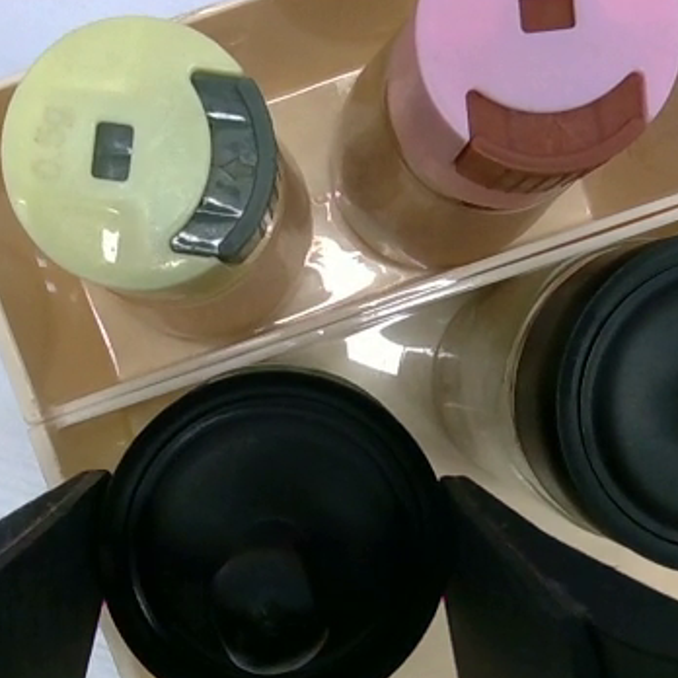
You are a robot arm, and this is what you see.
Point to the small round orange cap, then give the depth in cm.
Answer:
Not found
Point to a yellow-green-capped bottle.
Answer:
<127, 150>
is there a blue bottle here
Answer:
No
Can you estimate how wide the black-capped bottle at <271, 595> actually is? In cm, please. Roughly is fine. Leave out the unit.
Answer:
6
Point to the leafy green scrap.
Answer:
No leafy green scrap in view
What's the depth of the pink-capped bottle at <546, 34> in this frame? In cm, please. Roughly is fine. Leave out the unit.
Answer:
13
